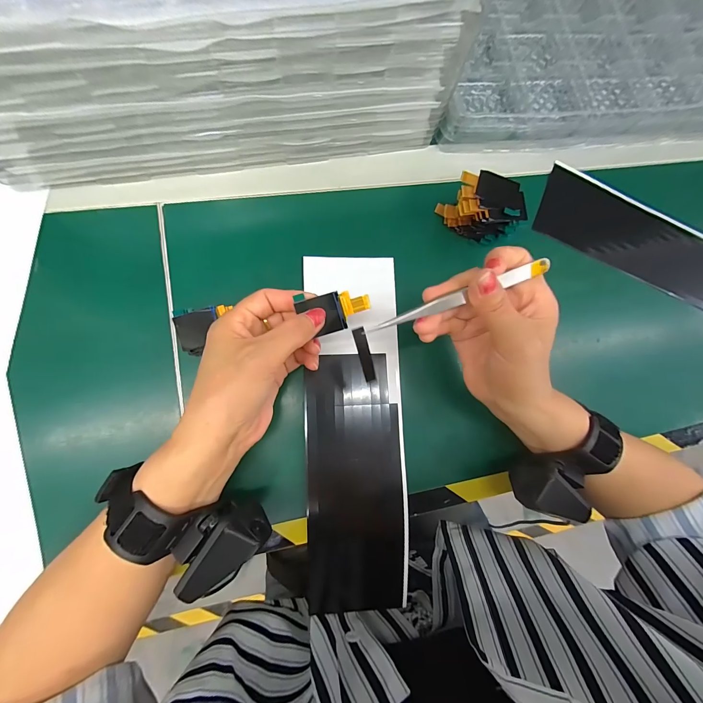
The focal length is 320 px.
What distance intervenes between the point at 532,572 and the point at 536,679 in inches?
2.70

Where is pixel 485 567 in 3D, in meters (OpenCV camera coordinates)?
(0.118, 0.190, 0.279)

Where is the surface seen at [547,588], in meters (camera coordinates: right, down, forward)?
(0.143, 0.173, 0.231)

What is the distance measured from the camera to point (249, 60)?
209 mm

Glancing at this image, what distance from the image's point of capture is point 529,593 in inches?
9.50

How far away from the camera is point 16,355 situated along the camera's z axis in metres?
0.245

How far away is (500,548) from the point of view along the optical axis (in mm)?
284

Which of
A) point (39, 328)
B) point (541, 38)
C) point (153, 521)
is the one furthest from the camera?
point (541, 38)

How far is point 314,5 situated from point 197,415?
0.844ft

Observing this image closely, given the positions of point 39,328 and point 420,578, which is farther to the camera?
point 420,578

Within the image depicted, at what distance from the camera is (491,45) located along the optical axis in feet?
1.074

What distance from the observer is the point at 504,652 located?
0.213m

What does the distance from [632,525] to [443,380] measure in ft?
0.591

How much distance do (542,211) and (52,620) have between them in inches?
31.41

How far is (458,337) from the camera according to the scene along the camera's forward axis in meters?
0.248

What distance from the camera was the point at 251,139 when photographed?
0.266m

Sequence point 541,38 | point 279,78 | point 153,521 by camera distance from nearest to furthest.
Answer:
point 153,521
point 279,78
point 541,38

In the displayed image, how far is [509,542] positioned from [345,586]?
0.155 meters

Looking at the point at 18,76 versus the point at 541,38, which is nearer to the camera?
the point at 18,76

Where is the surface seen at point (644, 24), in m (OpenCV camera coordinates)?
(0.336, -0.374, 0.362)

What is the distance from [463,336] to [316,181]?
0.659 ft

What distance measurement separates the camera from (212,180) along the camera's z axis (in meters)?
0.287
